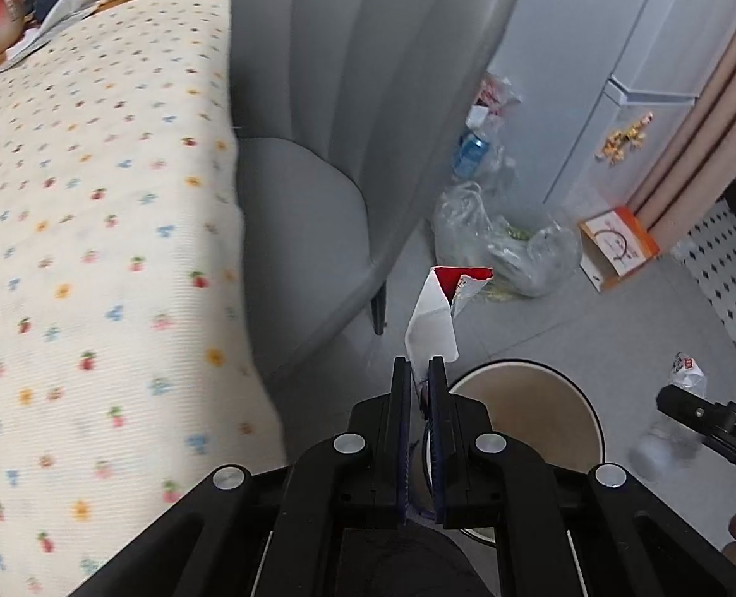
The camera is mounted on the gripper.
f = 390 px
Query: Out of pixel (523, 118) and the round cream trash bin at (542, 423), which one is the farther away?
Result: pixel (523, 118)
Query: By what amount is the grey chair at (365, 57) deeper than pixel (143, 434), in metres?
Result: 0.334
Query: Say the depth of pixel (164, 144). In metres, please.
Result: 0.174
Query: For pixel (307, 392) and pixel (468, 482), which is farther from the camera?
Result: pixel (307, 392)
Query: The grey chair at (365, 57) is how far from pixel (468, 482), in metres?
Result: 0.513
